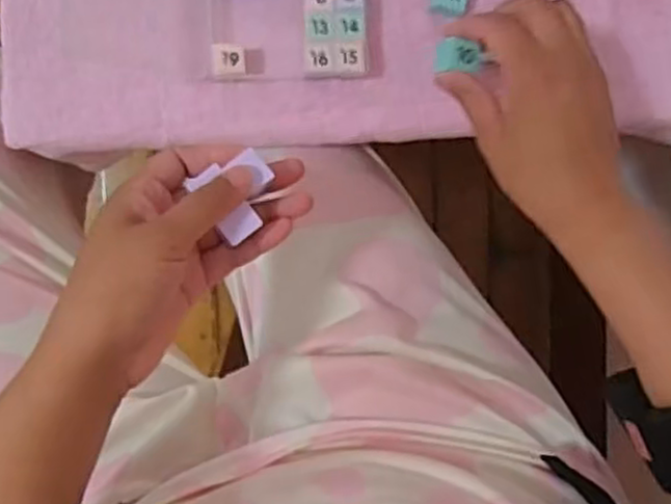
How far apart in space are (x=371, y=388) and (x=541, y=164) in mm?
173

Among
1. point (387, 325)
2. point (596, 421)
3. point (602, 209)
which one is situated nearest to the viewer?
point (602, 209)

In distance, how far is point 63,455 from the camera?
34.3 centimetres

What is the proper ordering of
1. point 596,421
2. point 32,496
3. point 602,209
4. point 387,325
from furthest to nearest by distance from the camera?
point 596,421 > point 387,325 > point 602,209 > point 32,496

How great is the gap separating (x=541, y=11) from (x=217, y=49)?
21.1cm

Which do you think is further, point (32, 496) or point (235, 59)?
point (235, 59)

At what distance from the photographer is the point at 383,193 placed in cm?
55.6

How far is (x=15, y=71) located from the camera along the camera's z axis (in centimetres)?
51.1

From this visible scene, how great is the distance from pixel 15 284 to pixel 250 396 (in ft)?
0.593

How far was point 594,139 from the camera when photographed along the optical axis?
0.405 m

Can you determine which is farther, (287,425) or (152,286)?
(287,425)

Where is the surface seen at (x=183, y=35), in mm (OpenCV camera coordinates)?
(-107, -152, 519)

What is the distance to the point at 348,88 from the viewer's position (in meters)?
0.533

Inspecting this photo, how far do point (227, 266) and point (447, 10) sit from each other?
0.814 feet

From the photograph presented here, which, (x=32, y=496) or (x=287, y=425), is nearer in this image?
(x=32, y=496)

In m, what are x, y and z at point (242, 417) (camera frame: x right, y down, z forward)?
(-0.064, 0.111, 0.511)

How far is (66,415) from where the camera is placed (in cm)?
33.8

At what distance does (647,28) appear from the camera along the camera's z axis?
550 millimetres

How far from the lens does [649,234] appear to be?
40.3 centimetres

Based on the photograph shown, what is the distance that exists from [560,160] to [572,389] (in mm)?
201

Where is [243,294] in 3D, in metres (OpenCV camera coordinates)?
(-0.071, 0.032, 0.573)

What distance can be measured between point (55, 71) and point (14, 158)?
0.284 ft

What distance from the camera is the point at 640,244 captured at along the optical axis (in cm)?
40.3
